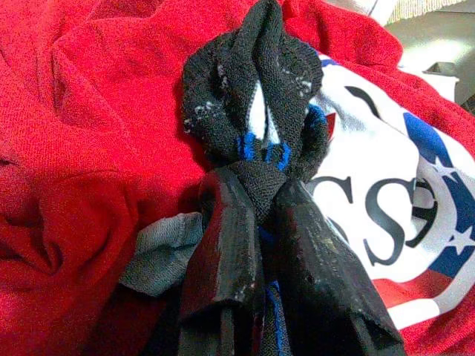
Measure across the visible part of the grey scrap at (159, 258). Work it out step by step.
Actual span ≈ 2.7 cm
Endpoints: (144, 294), (179, 214)
Apparent span = √((179 − 144)² + (294 − 214)²) = 87 px
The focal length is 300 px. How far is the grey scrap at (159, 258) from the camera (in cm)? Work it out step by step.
Distance from the camera = focal length × actual span ÷ apparent span = 300 × 2.7 ÷ 87 = 9.3 cm
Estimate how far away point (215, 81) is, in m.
0.110
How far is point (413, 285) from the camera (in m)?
0.111
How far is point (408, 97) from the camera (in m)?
0.135
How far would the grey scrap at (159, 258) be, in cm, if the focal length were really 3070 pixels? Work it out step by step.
Distance from the camera = focal length × actual span ÷ apparent span = 3070 × 2.7 ÷ 87 = 95.3 cm
